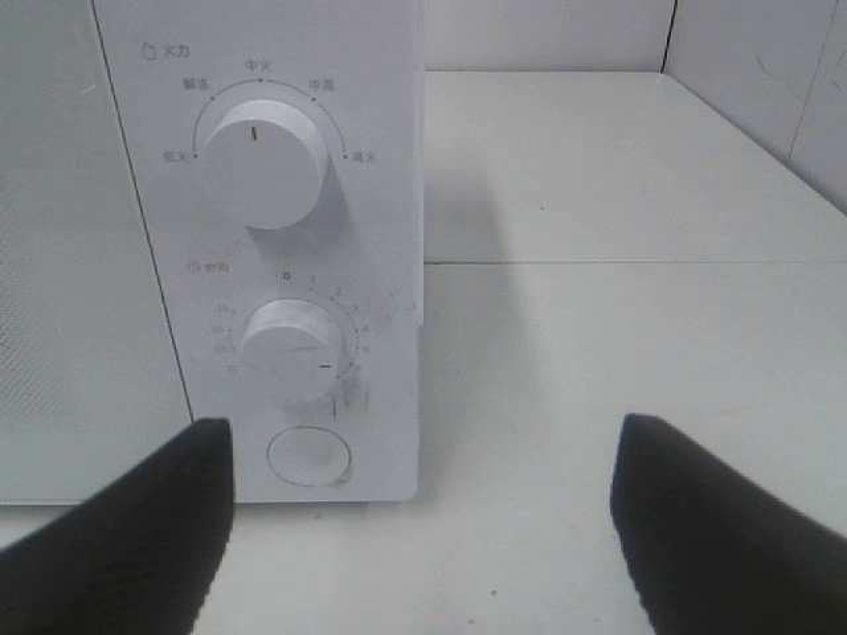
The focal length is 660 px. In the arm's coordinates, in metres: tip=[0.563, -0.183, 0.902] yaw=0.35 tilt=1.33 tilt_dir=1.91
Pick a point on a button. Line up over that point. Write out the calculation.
Button: at (311, 457)
Spot straight below the gripper: below the image
Error right in the image ≈ -0.041 m
Error up in the image ≈ 0.117 m
Image right, in the arm's axes = (cos(yaw), sin(yaw)) = (cos(0.35), sin(0.35)) = (0.939, 0.343)
Image up, in the arm's axes = (-sin(yaw), cos(yaw)) = (-0.343, 0.939)
Move = error right × image right + error up × image up = -0.041 × (0.939, 0.343) + 0.117 × (-0.343, 0.939) = (-0.079, 0.096) m
Goal = tip + move = (0.563, -0.183) + (-0.079, 0.096) = (0.484, -0.087) m
Distance to move = √((-0.079)² + 0.096²) = 0.124 m
Lined up before the move (within 0.02 m)? 0.124 ≥ 0.02, so no
